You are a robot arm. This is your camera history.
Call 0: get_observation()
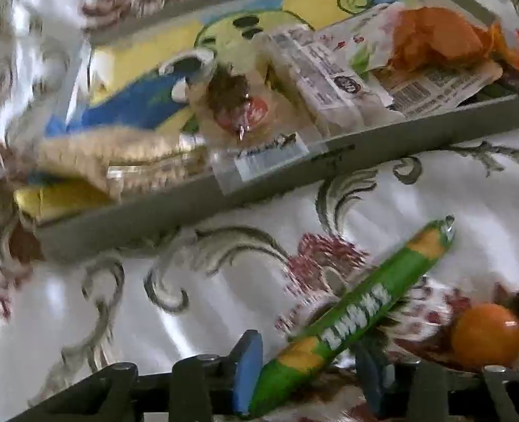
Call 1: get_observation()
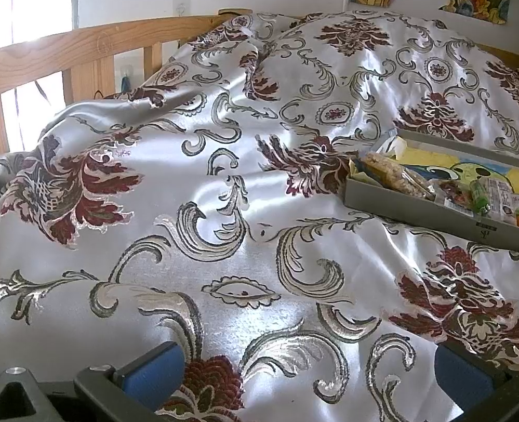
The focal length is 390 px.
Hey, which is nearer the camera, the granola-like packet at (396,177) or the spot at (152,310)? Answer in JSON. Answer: {"value": "spot at (152,310)"}
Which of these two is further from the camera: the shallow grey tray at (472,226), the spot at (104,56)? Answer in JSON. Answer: {"value": "spot at (104,56)"}
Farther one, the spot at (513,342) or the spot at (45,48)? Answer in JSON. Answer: {"value": "spot at (45,48)"}
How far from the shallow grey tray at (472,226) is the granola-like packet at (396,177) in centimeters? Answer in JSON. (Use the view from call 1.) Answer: {"value_cm": 9.9}
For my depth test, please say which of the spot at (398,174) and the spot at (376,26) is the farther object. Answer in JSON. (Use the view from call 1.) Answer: {"value": "spot at (376,26)"}
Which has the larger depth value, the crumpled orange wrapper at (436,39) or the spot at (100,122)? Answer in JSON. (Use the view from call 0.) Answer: {"value": "spot at (100,122)"}
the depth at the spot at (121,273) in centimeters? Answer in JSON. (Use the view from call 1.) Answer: {"value_cm": 26.6}
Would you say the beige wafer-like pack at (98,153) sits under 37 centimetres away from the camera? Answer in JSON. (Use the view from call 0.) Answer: {"value": true}
